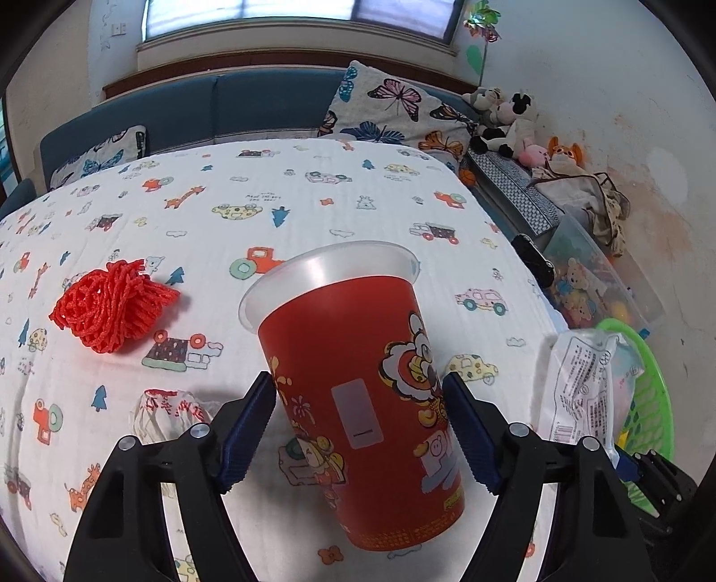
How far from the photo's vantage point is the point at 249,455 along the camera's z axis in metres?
0.077

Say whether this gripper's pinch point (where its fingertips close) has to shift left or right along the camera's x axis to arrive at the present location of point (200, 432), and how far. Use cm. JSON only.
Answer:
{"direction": "left", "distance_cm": 4.8}

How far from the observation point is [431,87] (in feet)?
2.998

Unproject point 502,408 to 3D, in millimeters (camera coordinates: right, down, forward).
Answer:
(102, 73, 165)

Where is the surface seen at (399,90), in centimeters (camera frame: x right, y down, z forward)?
(15.7, -79.9, 79.2)

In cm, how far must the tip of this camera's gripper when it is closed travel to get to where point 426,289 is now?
11.3

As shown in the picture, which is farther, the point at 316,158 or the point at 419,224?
the point at 316,158

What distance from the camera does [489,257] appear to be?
26.1 cm

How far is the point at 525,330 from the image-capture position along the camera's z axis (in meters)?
0.211

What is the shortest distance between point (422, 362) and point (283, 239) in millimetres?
170

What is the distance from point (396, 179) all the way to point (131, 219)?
31.7cm

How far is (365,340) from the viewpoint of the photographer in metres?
0.088

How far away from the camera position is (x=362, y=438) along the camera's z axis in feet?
0.269

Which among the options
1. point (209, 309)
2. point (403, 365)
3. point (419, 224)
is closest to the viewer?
point (403, 365)

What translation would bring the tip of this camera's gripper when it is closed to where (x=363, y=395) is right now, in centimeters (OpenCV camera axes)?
(0.2, -0.6, -4.6)

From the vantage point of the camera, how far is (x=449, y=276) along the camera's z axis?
9.13 inches

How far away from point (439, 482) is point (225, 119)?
46.63 inches

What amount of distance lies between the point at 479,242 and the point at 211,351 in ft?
0.886

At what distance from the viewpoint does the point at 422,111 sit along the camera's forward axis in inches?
33.32

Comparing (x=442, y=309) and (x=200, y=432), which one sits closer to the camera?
(x=200, y=432)

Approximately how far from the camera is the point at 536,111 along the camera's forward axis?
2.537 ft

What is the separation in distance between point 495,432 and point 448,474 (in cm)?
2.9

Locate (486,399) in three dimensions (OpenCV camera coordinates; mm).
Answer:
(89, 65, 167)

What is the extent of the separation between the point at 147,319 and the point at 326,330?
13.0 centimetres

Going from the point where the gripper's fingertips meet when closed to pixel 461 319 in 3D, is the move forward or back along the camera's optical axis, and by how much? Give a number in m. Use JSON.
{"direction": "forward", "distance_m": 0.074}

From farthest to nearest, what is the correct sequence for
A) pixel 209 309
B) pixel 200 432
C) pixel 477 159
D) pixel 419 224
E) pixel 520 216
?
1. pixel 477 159
2. pixel 520 216
3. pixel 419 224
4. pixel 209 309
5. pixel 200 432

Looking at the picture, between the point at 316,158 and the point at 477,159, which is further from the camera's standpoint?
the point at 477,159
